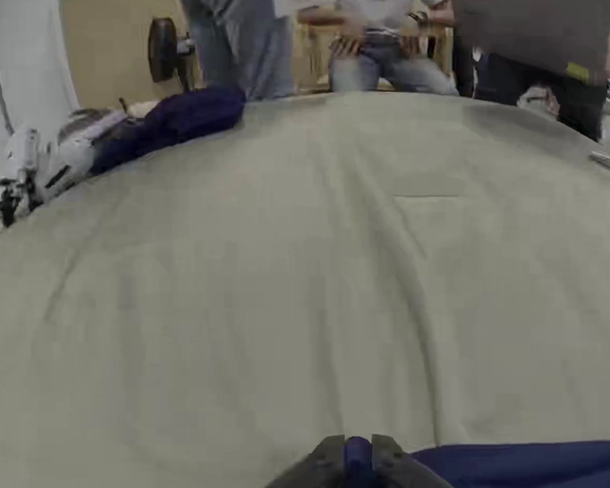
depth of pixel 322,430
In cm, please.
Pixel 322,430 sits about 10.5 centimeters away.
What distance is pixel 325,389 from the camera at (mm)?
Its depth is about 121 millimeters.
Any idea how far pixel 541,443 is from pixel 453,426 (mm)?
It comes to 40 millimeters.
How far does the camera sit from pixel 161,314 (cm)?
17.6 centimeters.
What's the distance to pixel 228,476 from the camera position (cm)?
It's roughly 9.6 centimeters from the lens.
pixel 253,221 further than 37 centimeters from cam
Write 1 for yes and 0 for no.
0
